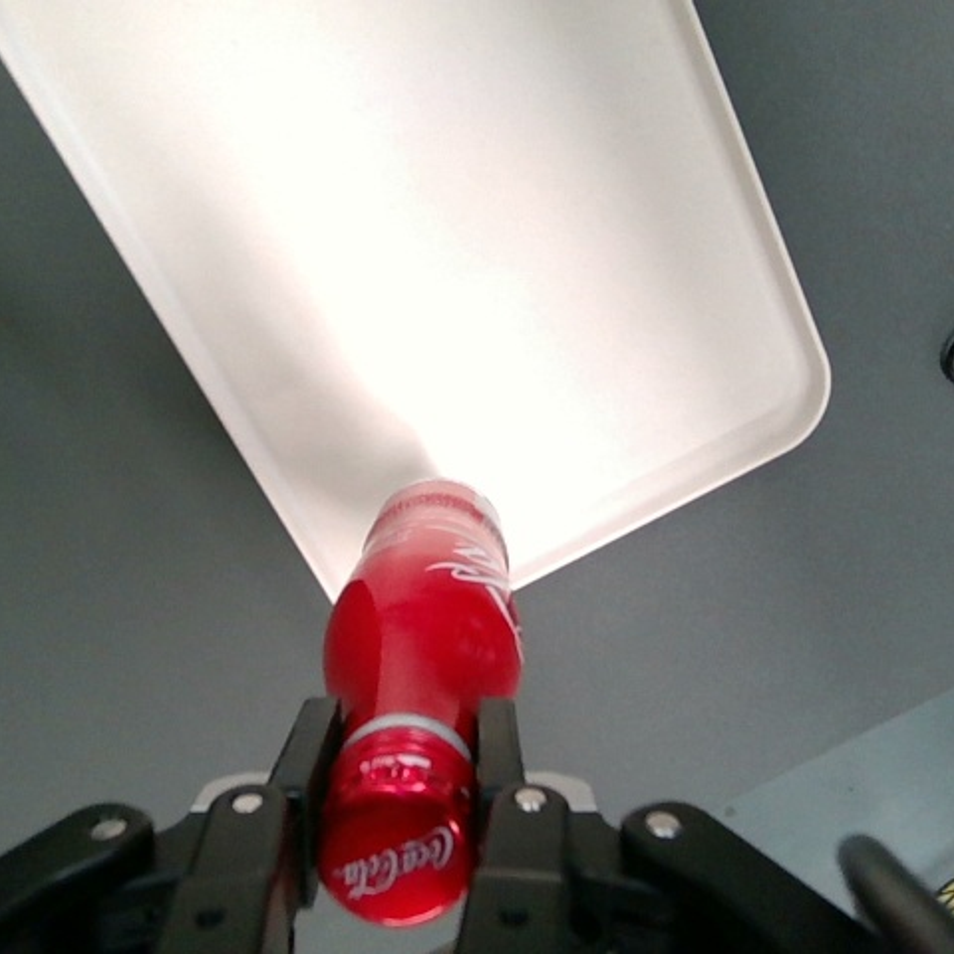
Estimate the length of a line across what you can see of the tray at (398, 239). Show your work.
Real size ≈ 26.9 cm
Opposite edges: (169, 333), (712, 54)
Apparent size = sqrt((712 - 169)^2 + (333 - 54)^2) = 610 px
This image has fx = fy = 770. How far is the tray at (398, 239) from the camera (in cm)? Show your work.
Distance = focal length * real size / apparent size = 770 * 26.9 / 610 = 34.0 cm
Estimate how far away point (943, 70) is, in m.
0.35
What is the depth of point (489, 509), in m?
0.26
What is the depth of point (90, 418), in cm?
35.2
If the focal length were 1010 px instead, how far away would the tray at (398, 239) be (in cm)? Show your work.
Distance = focal length * real size / apparent size = 1010 * 26.9 / 610 = 44.5 cm
